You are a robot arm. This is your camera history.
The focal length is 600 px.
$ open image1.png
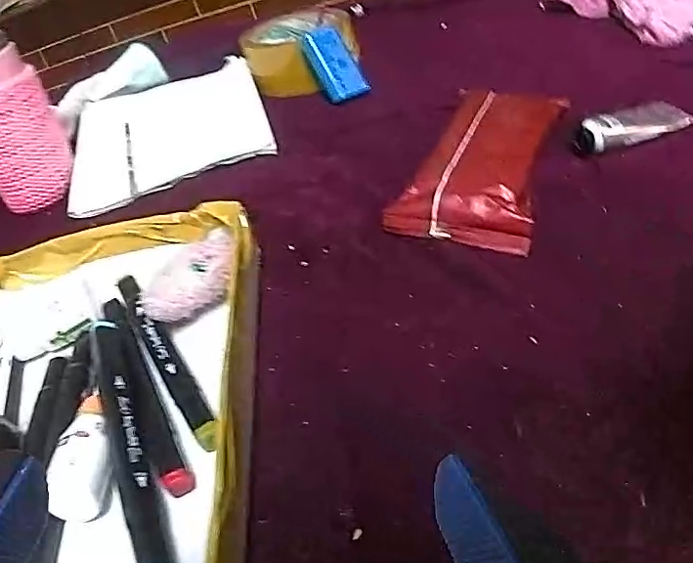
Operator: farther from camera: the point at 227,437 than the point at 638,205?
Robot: no
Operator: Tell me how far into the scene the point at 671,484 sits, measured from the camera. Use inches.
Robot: approx. 8 inches
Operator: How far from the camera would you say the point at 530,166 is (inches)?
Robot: approx. 14 inches
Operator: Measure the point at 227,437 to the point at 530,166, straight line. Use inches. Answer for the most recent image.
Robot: approx. 9 inches
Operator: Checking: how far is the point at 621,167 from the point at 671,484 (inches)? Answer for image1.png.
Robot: approx. 9 inches
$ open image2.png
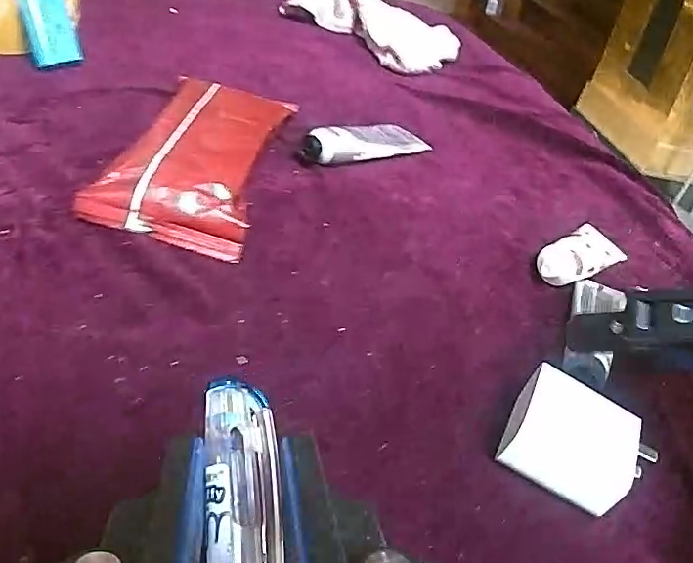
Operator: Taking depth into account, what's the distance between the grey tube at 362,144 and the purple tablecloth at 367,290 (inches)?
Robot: approx. 5 inches
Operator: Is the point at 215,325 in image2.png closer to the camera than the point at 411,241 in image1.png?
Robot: yes
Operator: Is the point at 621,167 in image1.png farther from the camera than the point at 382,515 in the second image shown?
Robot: yes
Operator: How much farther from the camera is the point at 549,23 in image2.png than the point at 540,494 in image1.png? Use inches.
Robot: 112 inches
